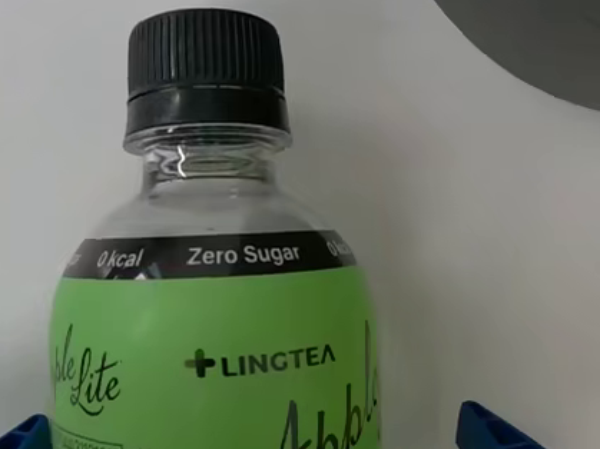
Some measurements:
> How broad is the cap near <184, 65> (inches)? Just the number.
0.8
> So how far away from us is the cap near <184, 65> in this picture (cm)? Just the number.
9.8
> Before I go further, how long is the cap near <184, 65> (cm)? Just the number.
2.9
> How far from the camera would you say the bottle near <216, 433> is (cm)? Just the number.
8.3
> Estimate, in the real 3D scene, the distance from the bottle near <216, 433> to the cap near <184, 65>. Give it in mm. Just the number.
62
